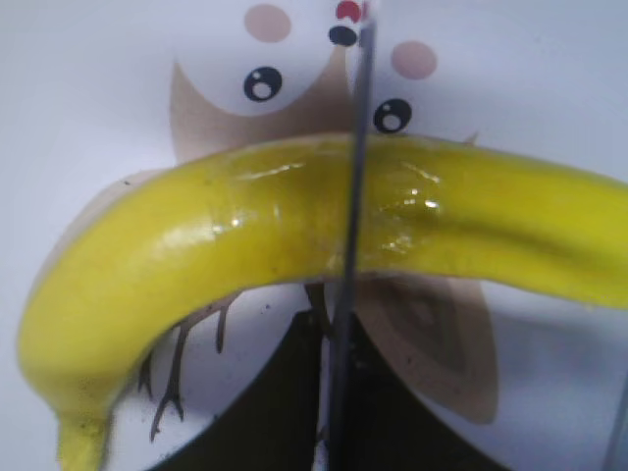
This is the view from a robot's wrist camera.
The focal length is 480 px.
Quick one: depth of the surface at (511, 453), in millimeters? 144 millimeters
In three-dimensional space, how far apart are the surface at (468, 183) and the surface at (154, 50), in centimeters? 9.1 centimeters
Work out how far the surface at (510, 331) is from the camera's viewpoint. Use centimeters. 14.1 centimeters
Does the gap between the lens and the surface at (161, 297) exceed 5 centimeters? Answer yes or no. yes
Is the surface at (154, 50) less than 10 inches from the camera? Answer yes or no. yes
